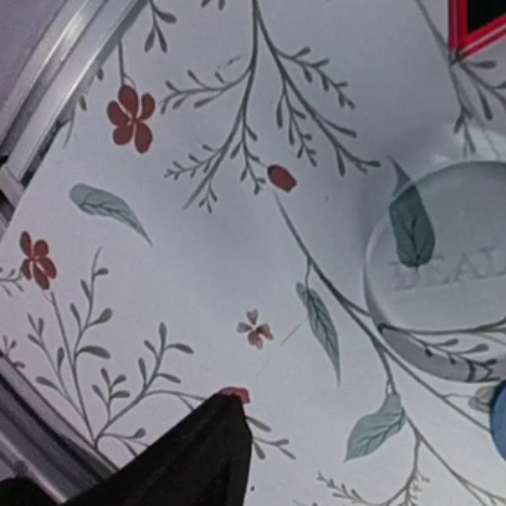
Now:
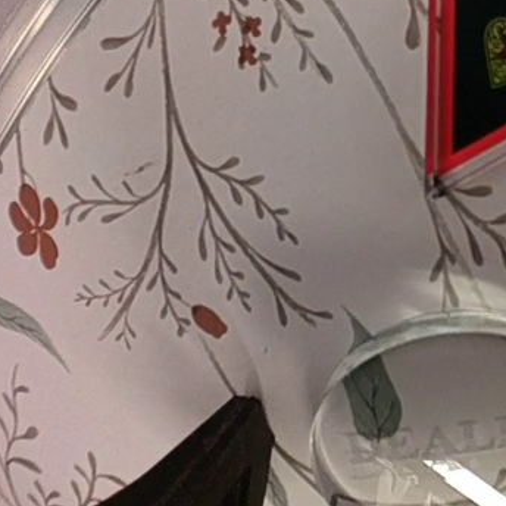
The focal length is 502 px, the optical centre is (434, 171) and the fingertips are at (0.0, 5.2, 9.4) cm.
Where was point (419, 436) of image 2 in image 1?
[449, 263]
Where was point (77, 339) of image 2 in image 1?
[163, 211]
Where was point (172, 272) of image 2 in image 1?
[253, 140]
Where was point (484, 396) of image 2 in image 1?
[500, 224]
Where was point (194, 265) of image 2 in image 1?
[272, 132]
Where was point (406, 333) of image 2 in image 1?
[438, 171]
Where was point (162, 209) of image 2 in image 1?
[247, 91]
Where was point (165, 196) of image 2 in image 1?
[250, 80]
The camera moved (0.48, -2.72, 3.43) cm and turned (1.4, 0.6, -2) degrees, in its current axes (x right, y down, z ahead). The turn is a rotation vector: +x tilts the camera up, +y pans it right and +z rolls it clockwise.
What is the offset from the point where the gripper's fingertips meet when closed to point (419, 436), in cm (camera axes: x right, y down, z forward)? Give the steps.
Match in image 1: (449, 263)
Lens distortion: too large to triangulate
Depth: about 9.6 cm
Right of the camera: about -0.3 cm
Down from the camera: about 5.6 cm
From the fingertips = (right, down, depth) - fingertips = (-0.3, 5.6, 9.6) - (0.0, 5.2, 9.4) = (-0.3, 0.4, 0.2) cm
Between the fingers? yes
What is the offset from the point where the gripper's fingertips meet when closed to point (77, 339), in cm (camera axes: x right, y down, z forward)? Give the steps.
Match in image 1: (163, 211)
Lens distortion: too large to triangulate
Depth: about 9.2 cm
Right of the camera: about -8.3 cm
Down from the camera: about 3.9 cm
From the fingertips = (right, down, depth) - fingertips = (-8.3, 3.9, 9.2) - (0.0, 5.2, 9.4) = (-8.3, -1.3, -0.2) cm
Between the fingers? no
